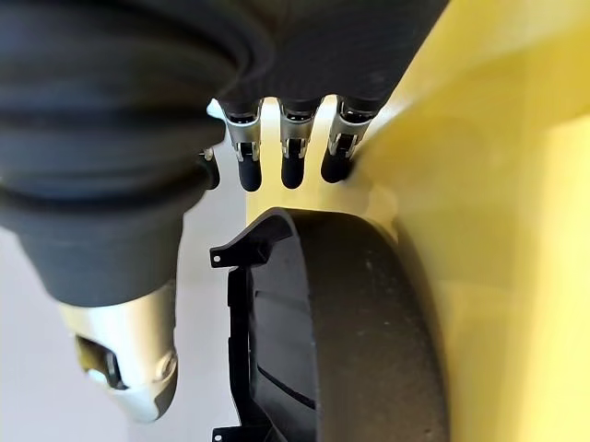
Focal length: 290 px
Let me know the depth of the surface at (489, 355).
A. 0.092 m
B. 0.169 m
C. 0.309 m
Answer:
A
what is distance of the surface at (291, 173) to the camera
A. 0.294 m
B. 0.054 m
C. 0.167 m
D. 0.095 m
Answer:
C
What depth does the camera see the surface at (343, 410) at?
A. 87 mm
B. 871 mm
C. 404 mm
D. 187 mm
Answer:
A
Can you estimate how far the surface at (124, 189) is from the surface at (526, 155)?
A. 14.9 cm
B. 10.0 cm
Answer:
B
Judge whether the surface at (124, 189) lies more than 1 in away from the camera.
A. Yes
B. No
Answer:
A
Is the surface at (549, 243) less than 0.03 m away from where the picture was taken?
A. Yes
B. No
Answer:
B
